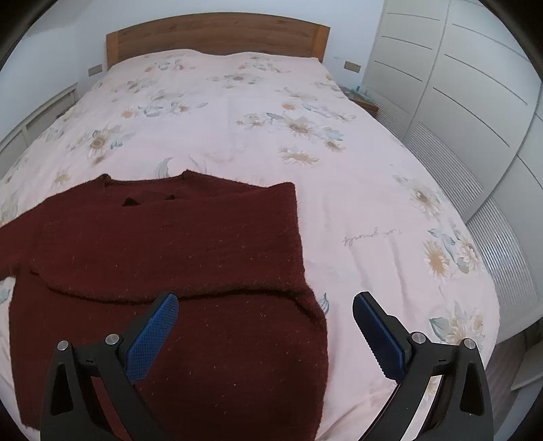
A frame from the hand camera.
Query: What's the depth of the spot at column 242, row 130 in this frame? Answer in m.
Result: 0.468
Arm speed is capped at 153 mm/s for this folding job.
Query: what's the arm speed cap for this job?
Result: The arm speed is capped at 153 mm/s.
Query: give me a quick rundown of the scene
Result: A bed with a pale floral cover fills most of the view, with a wooden headboard at the far end. A dark red long-sleeved garment is laid out on it, and dark gripper fingers with blue pads show at the bottom. Pale panelled furniture stands along the right side.
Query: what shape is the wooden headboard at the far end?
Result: Long and rectangular
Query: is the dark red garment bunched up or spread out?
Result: Spread out, partly folded over
